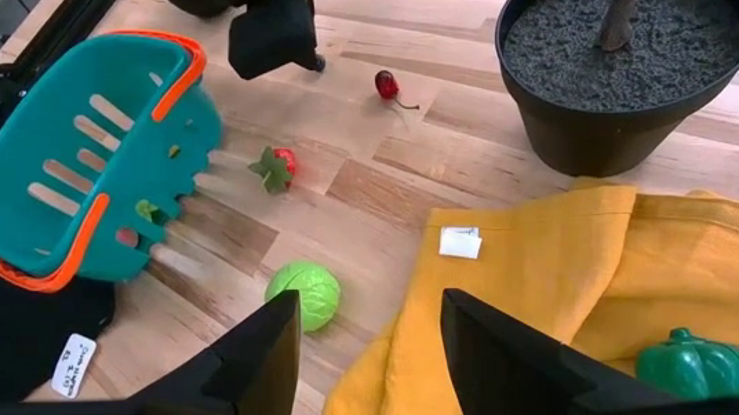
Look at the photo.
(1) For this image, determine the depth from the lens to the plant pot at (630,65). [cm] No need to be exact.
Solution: That's 24 cm.
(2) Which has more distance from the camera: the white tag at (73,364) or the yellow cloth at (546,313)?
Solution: the white tag
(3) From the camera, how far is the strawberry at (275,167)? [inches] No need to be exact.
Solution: Maybe 14 in.
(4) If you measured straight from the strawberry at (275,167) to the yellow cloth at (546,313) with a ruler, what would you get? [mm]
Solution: ~225 mm
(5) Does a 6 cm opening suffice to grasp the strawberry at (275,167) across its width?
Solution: Yes.
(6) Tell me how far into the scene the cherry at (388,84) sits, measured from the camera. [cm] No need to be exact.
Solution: Depth: 38 cm.
